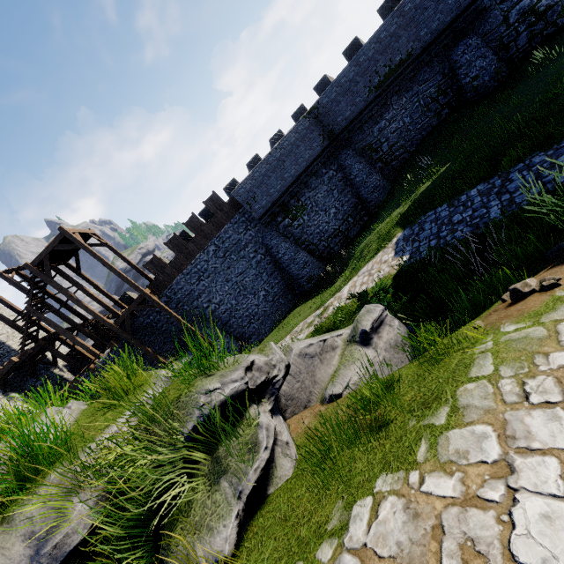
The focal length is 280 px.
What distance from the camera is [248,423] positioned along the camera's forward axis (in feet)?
10.2

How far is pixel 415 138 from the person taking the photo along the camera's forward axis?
762 inches

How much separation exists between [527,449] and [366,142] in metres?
22.3

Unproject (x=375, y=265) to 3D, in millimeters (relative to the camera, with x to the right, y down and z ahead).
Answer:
(3762, -654, 11305)

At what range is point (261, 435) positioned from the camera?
9.75ft

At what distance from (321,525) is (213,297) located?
19.4 meters

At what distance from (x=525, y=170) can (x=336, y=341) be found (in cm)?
838

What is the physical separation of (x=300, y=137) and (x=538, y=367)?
68.5 feet

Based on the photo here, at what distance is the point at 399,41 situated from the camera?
53.2 ft

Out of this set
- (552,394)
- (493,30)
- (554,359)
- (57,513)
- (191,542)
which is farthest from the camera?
(493,30)

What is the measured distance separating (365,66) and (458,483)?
71.3ft

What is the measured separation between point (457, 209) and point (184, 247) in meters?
16.4

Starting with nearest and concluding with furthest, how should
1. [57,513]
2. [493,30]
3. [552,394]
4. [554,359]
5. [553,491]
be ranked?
1. [553,491]
2. [552,394]
3. [554,359]
4. [57,513]
5. [493,30]

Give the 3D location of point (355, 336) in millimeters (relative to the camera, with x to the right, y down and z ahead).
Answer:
(1233, 908, 4727)

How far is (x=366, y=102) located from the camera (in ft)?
60.8

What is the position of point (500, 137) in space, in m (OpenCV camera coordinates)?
(8.41, -5.53, 10.83)

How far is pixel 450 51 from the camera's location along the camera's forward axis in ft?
52.5

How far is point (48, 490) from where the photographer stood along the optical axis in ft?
10.2

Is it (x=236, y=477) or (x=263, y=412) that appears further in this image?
(x=263, y=412)

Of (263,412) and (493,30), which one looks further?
(493,30)

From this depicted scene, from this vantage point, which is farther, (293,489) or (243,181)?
(243,181)

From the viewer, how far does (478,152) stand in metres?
11.3

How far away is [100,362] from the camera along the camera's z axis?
1881 cm
